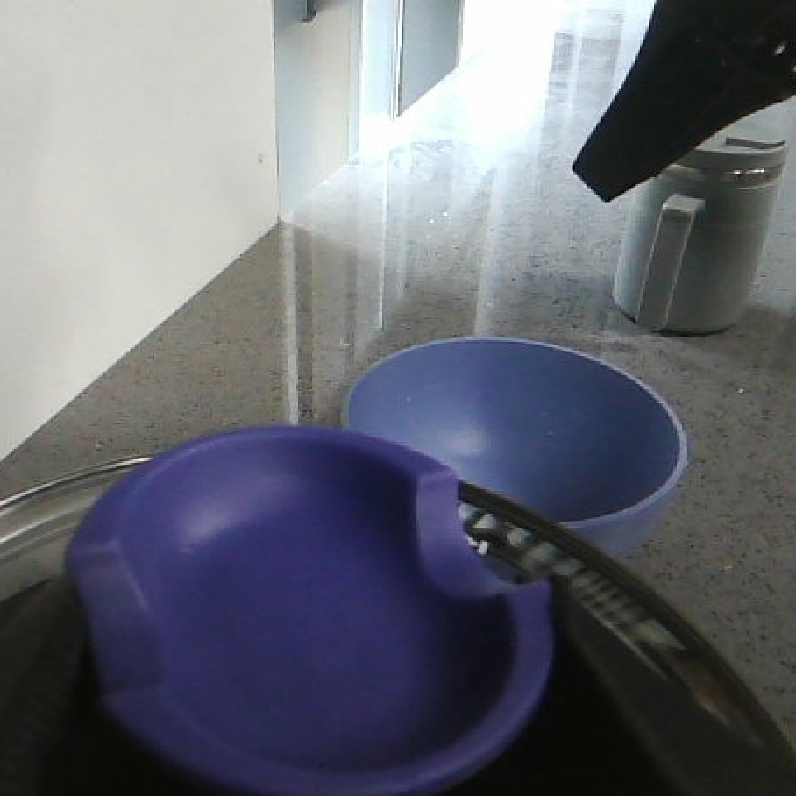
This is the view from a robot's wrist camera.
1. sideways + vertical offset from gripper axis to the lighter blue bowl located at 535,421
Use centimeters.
right by 12 centimeters, down by 10 centimeters
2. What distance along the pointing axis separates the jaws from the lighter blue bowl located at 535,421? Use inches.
12 inches
